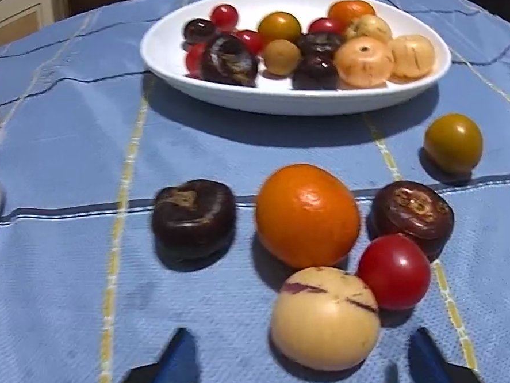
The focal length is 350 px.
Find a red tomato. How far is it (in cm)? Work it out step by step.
Pixel: (393, 266)
Edge pixels: (373, 241), (418, 302)
Apparent size = √((418 − 373)² + (302 − 241)²) = 76 px
True size ≈ 3.0 cm
Depth = focal length × true size / apparent size = 350 × 3.0 / 76 = 13.8 cm
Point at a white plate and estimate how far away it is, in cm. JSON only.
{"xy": [160, 48], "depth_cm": 24.4}
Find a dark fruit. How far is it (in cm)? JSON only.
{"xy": [192, 214], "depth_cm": 14.7}
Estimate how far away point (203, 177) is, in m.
0.19
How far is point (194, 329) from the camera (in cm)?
14.1
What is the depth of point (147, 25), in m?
0.34
